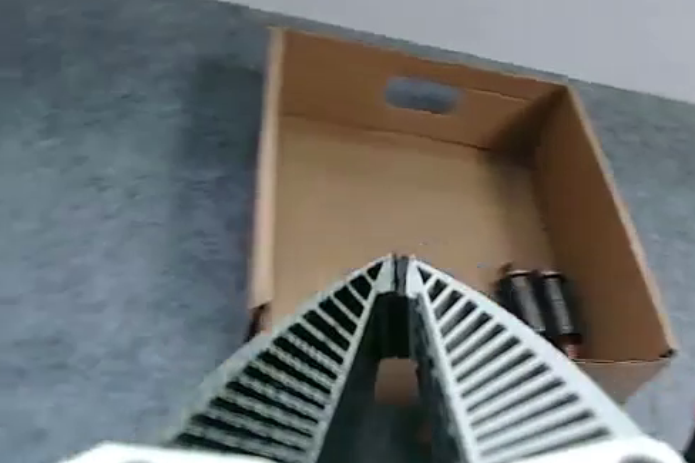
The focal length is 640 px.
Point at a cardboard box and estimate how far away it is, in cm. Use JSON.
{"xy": [603, 218], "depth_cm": 34.4}
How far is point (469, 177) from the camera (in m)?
0.424
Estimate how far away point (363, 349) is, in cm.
10.8
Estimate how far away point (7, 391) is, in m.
0.251
